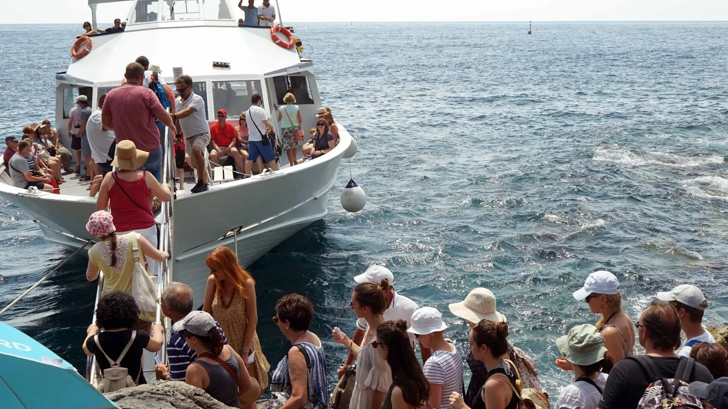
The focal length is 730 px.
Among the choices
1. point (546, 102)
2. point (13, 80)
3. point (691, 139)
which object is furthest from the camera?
point (13, 80)

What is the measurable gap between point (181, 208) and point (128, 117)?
220 cm

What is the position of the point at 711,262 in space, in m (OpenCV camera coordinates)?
(6.56, 1.10, 13.52)

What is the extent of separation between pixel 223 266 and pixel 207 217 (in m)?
4.97

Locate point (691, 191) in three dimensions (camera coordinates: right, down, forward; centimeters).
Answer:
(854, -33, 1866)

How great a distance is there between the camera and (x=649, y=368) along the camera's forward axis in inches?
154

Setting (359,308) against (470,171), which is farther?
(470,171)

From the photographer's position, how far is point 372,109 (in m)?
37.6

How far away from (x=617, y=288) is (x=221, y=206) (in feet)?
21.3

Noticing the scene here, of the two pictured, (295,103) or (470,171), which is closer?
(295,103)

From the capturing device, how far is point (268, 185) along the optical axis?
11.0 meters

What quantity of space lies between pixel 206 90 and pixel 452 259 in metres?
5.75

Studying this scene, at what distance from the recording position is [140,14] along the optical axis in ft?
49.5

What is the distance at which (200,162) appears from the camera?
9.75m

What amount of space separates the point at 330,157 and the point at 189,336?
822 cm

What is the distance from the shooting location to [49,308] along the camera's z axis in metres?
12.5

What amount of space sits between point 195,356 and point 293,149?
323 inches

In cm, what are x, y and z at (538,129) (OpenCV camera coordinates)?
(741, -319, 3069)

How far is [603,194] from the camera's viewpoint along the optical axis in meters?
18.6

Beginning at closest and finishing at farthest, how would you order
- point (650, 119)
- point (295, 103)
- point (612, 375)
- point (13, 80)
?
1. point (612, 375)
2. point (295, 103)
3. point (650, 119)
4. point (13, 80)

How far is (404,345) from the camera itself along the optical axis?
3986 mm

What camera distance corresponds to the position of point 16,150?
11437mm

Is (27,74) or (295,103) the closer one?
(295,103)
